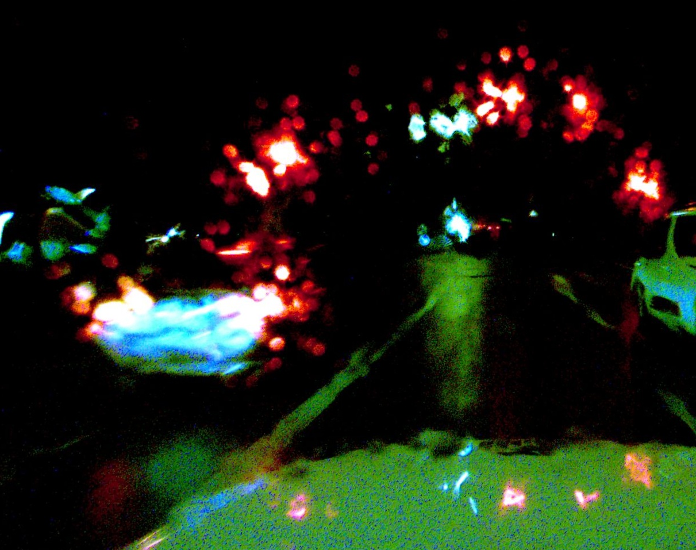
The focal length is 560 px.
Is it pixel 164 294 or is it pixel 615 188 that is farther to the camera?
pixel 615 188

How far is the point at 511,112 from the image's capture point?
2035 cm

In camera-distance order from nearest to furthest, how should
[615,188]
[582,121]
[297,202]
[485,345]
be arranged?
[485,345]
[297,202]
[582,121]
[615,188]

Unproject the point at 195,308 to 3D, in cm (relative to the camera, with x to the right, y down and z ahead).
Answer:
(-130, 29, 576)

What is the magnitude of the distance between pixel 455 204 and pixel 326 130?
28.8 meters

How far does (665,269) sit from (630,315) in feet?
6.62

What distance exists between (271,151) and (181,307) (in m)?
29.2

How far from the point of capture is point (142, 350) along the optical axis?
5.86 meters

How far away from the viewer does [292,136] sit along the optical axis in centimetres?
1307

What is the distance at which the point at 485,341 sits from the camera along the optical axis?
7.34 metres

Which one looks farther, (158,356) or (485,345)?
(485,345)

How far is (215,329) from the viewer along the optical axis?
571 cm

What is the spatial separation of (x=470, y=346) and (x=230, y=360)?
2.98 metres

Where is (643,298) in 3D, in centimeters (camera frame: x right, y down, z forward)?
(448, 41, 781)

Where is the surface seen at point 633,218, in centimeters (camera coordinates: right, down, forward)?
(1259, -241, 2264)

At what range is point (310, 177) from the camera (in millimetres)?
13199

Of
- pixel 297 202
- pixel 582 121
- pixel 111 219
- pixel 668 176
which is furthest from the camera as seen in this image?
pixel 111 219

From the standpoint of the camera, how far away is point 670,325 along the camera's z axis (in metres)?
6.24

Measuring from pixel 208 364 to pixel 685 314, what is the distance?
5.03 meters

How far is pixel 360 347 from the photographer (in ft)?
24.1

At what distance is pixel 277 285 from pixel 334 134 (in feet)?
26.4

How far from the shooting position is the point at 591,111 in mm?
19419

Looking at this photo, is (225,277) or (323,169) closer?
(225,277)
